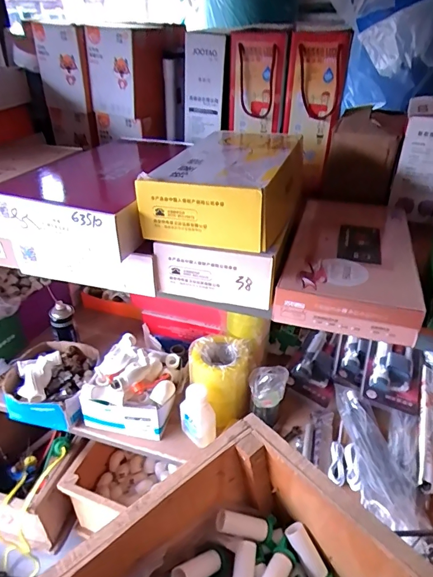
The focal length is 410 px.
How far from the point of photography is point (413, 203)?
81.5 centimetres

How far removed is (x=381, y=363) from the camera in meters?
1.061

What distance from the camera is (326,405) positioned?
40.15 inches

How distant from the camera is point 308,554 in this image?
44.9 centimetres

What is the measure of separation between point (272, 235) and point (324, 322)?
5.22 inches

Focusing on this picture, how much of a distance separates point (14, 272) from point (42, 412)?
1.584 feet

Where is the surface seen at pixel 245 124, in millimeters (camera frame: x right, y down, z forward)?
(63, -353, 878)

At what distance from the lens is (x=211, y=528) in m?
0.462

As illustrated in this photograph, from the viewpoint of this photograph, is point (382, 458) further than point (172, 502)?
Yes

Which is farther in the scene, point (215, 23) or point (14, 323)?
point (215, 23)

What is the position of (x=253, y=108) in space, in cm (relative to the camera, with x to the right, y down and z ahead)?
(7.9, -38.0, 85.9)

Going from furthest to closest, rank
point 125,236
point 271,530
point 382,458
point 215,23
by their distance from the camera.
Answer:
1. point 215,23
2. point 382,458
3. point 125,236
4. point 271,530

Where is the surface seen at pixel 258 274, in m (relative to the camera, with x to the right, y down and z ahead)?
(0.056, -0.018, 0.545)

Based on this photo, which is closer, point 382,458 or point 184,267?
point 184,267

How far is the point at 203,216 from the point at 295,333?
727mm

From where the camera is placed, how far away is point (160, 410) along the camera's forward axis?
0.911 metres

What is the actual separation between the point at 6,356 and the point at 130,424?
0.458 meters

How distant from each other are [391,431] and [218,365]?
0.441 meters

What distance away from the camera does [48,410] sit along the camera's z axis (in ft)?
3.086

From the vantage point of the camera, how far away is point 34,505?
1.048 metres

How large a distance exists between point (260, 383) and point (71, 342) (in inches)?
20.97

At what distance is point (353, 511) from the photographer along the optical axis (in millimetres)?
365

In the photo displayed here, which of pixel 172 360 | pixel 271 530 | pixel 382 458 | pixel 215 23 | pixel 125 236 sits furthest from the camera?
pixel 215 23
